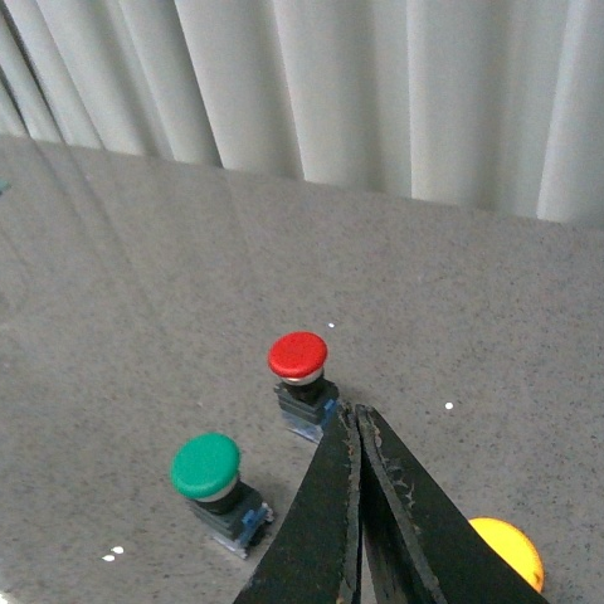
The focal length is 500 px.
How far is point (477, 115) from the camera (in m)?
0.521
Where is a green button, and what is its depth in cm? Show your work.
Position in the image: (204, 466)
Edge pixels: (174, 486), (235, 445)
Size in the image = √((235 - 174)² + (486 - 445)²) = 73 px
Actual size ≈ 3.8 cm
Depth = focal length × actual size / size in the image = 500 × 3.8 / 73 = 26.0 cm
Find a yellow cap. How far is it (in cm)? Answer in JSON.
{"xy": [506, 540], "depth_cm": 21.0}
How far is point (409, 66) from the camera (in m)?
0.507
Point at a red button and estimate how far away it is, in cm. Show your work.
Position in the image: (297, 355)
Edge pixels: (268, 355), (326, 355)
Size in the image = 326 - 268 = 58 px
Actual size ≈ 3.7 cm
Depth = focal length × actual size / size in the image = 500 × 3.7 / 58 = 31.9 cm
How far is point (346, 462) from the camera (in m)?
0.079
